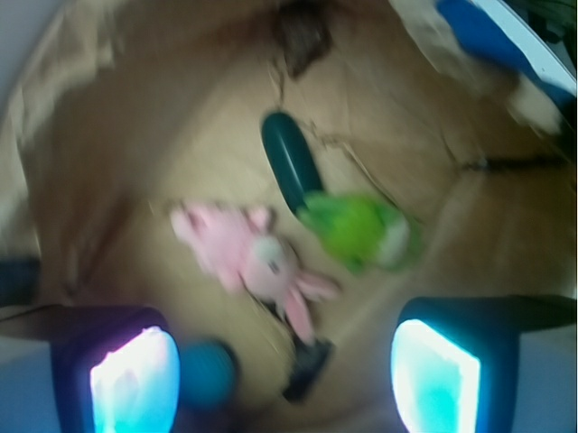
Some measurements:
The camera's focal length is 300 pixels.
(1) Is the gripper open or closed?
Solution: The gripper is open.
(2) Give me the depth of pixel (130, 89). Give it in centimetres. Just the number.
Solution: 16.5
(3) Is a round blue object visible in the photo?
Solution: Yes, it is.
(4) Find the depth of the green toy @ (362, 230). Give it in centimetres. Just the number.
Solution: 16.7
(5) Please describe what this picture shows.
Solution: The picture shows a pink plush rabbit, a bright green plush toy and a dark-green elongated object, among other items, lying on a creased brown surface beneath a gripper.
